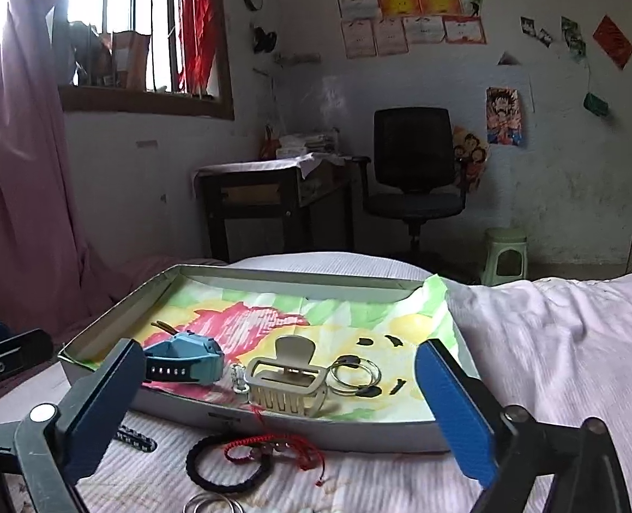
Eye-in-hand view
Where in the image do you see a blue watch, and how far from the camera (in centimeters)? Answer: (x=187, y=360), 22.9 centimeters
What is the distance between the camera and the surface at (x=424, y=160)? Answer in centimeters. Answer: 172.4 centimeters from the camera.
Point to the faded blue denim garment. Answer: I can't see the faded blue denim garment here.
i need the depth for the surface at (x=111, y=58)
Answer in centimeters. Answer: About 74.4 centimeters.
